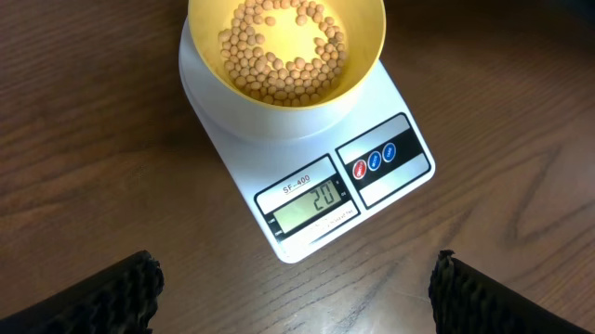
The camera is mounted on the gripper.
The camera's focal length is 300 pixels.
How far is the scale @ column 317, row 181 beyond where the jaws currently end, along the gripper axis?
13.5 centimetres.
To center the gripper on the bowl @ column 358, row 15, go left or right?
Right.
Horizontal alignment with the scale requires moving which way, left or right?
Right.
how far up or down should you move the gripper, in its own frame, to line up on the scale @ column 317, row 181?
4.1 centimetres down.
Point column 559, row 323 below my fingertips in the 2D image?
Yes.
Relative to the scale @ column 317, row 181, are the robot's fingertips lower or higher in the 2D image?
Lower.
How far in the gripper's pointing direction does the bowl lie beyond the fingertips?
16.1 centimetres.
